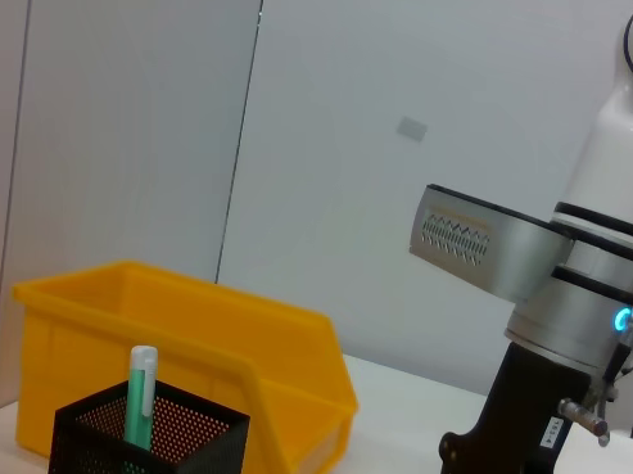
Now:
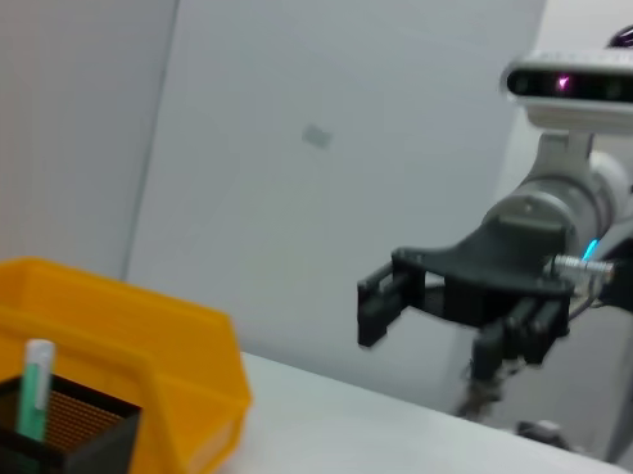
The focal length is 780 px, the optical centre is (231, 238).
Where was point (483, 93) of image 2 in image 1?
[596, 75]
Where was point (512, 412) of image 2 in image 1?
[627, 414]
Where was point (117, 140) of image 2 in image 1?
[210, 142]
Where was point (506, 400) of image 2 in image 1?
[617, 399]
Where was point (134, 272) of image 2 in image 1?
[229, 274]
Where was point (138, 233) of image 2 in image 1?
[232, 234]
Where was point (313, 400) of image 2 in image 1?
[420, 404]
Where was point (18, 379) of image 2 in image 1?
[125, 386]
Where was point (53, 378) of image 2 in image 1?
[157, 384]
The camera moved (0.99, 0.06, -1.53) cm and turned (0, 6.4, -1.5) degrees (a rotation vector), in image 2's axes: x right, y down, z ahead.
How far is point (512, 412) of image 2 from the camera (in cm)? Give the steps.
Match in image 1: (627, 414)
Lens distortion: small
Without the rotation = (627, 414) rotated by (0, -6.4, 1.5) degrees = (518, 414)
Shift in x = 518 - 512 = 6 px, too small to triangulate
Estimated depth ≈ 246.5 cm
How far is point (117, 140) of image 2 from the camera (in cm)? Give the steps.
Match in image 1: (210, 142)
Lens distortion: small
Without the rotation = (210, 142) rotated by (0, -6.4, 1.5) degrees = (125, 139)
Shift in x = 125 - 117 = 8 px, too small to triangulate
Estimated depth ≈ 86.5 cm
